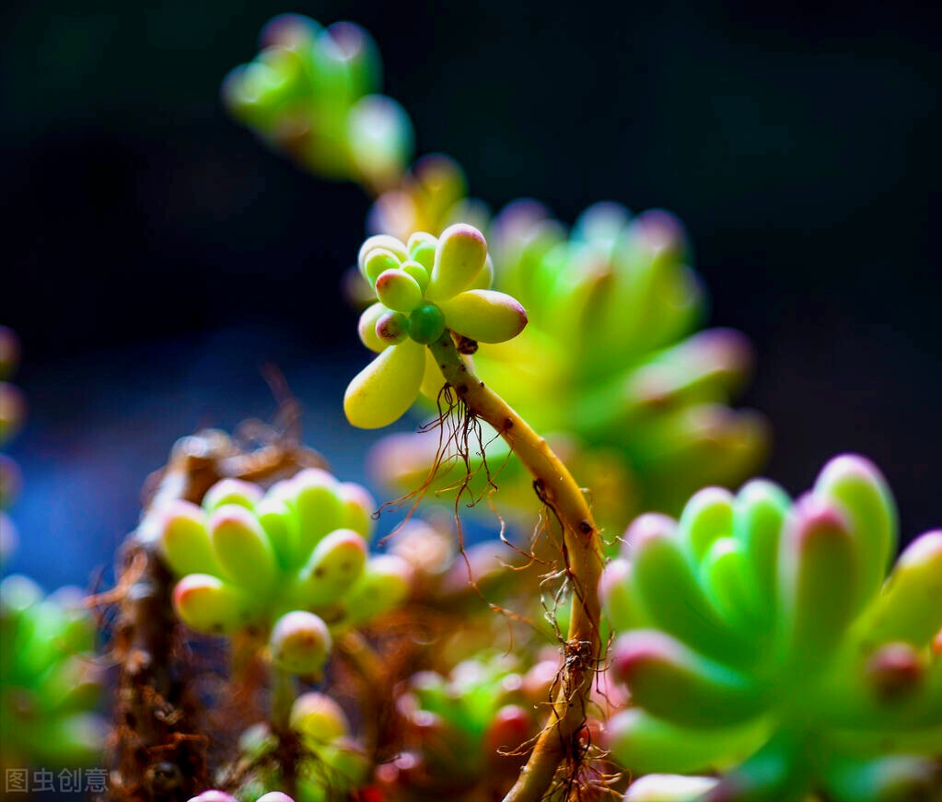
**Question:** Say which is nearer to the lens: the leaf rosette at (x=280, y=563) or pixel (x=430, y=303).
a. the leaf rosette at (x=280, y=563)
b. pixel (x=430, y=303)
**Answer:** b. pixel (x=430, y=303)

**Question:** Which sits further from the lens, pixel (x=320, y=564) or pixel (x=639, y=544)?
a. pixel (x=639, y=544)
b. pixel (x=320, y=564)
**Answer:** b. pixel (x=320, y=564)

**Question:** What's the depth to pixel (x=293, y=44)?
a. 0.253 metres
b. 0.124 metres
c. 0.061 metres
**Answer:** a. 0.253 metres

